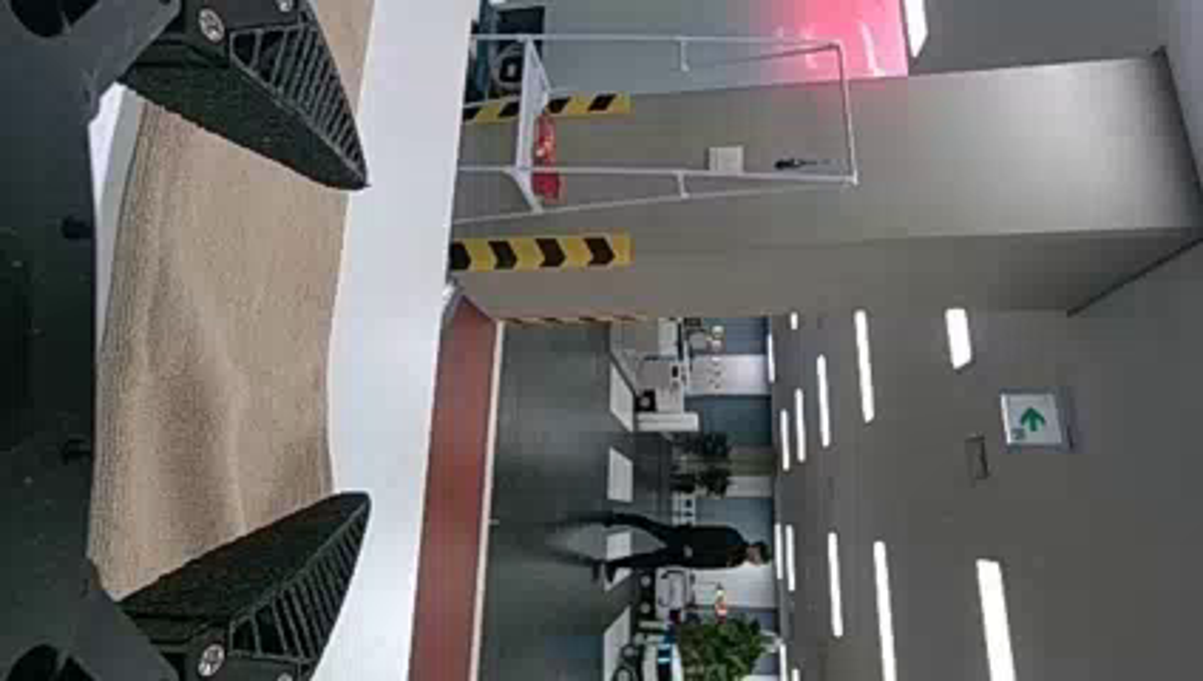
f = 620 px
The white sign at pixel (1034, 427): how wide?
Approx. 0.24 meters
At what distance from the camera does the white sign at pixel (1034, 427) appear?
Approx. 2.73 meters
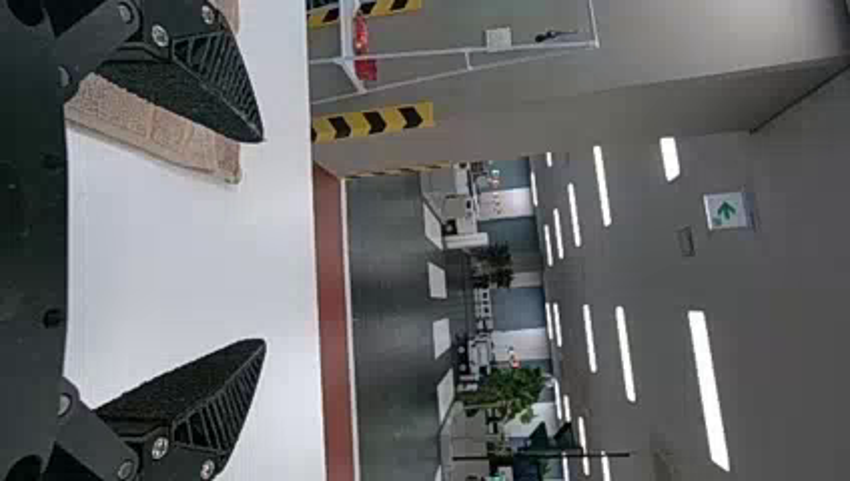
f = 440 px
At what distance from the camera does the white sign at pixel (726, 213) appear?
Approx. 2.74 meters
